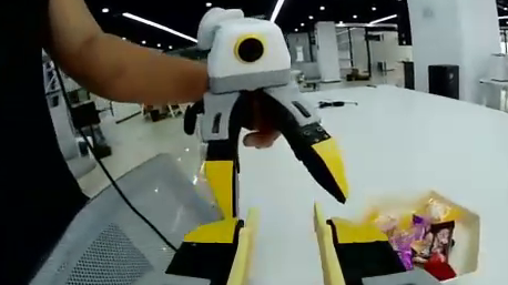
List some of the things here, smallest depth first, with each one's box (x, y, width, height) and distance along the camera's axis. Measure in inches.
purple candy: [389, 233, 25, 38], 9.3 in
black speaker box: [428, 64, 31, 36], 93.3 in

